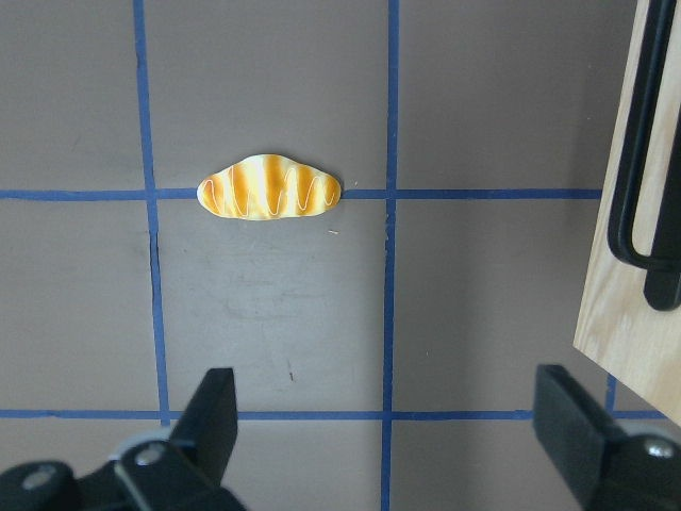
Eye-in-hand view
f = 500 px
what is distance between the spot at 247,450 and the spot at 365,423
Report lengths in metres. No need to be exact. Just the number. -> 0.13
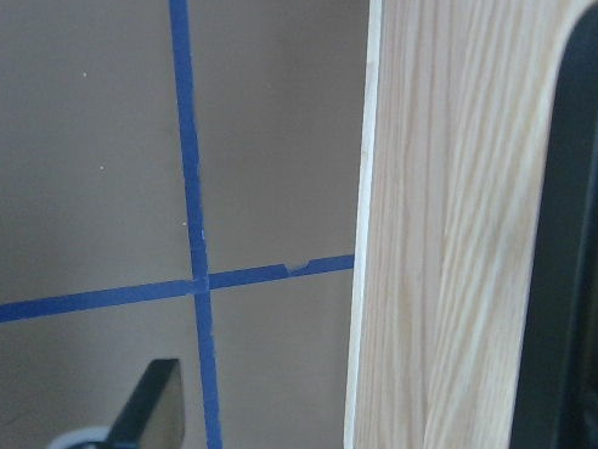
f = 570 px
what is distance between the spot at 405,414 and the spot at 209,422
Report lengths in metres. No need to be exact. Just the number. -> 0.12
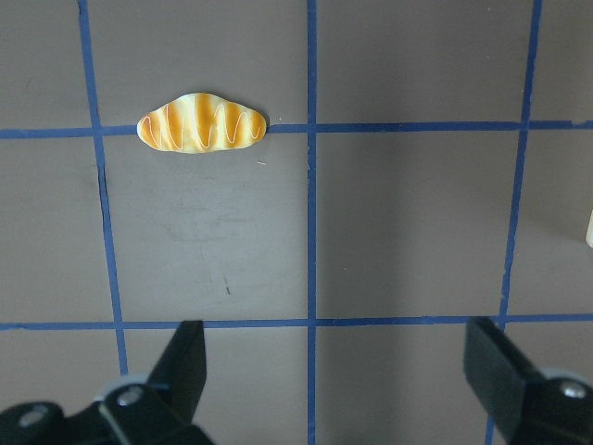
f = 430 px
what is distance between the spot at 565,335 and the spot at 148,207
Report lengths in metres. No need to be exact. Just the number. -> 0.54
